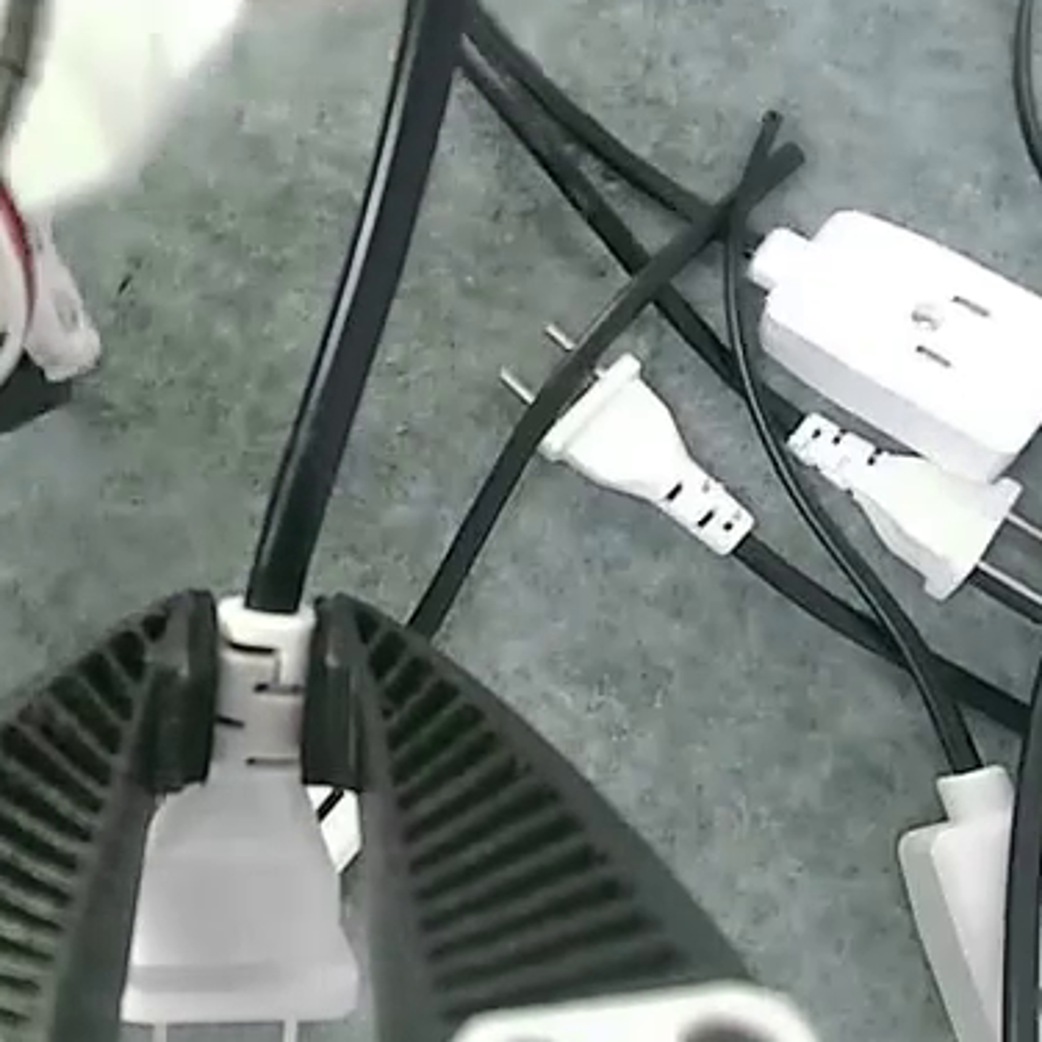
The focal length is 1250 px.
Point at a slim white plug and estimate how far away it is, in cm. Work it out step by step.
Pixel: (619, 439)
Edge pixels: (580, 398), (740, 540)
Size in the image = sqrt((740 - 580)^2 + (540 - 398)^2) = 214 px
Physical size ≈ 3.9 cm
Depth = focal length * physical size / size in the image = 1250 * 3.9 / 214 = 22.8 cm
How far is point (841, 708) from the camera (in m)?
0.23
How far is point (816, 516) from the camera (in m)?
0.23
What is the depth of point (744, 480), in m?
0.24
